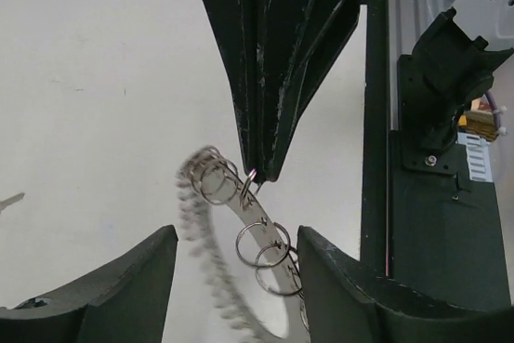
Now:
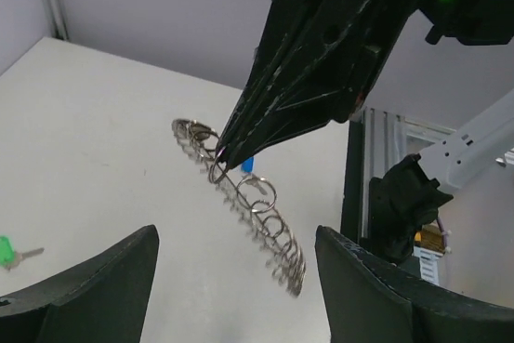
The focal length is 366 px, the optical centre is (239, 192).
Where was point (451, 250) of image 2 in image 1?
[506, 131]
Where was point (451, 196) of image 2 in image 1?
[510, 51]
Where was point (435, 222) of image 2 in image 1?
[485, 98]
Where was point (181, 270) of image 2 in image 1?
[178, 196]
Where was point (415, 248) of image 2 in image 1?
[460, 134]
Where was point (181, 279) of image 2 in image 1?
[179, 206]
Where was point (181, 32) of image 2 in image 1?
out of view
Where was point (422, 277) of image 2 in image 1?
[470, 168]
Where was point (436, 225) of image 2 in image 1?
[486, 102]
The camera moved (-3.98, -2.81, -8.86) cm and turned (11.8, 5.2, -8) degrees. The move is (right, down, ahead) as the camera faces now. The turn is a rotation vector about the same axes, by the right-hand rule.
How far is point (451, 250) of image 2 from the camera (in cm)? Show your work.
Match in image 1: (506, 131)
Lens distortion: small
Corrected for the turn = (506, 131) rotated by (-11.8, -5.2, 8) degrees = (458, 241)
Shift in y = 241 - 250 = -9 px, too small to triangulate
Depth by eye ≈ 62.2 cm
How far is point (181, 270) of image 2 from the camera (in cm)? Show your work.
Match in image 1: (178, 196)
Lens distortion: small
Corrected for the turn = (178, 196) rotated by (-11.8, -5.2, 8) degrees = (136, 262)
Shift in x = 136 - 181 = -45 px
Pixels from centre = 136 - 239 = -103 px
Depth = (focal length · move right - pixels from centre · move ahead) / shift = (366 · (-3.98) - (-103) · (-8.86)) / (-45) = (-1456.68 - 912.58) / (-45) = -2369.26 / (-45) = 52.7 cm
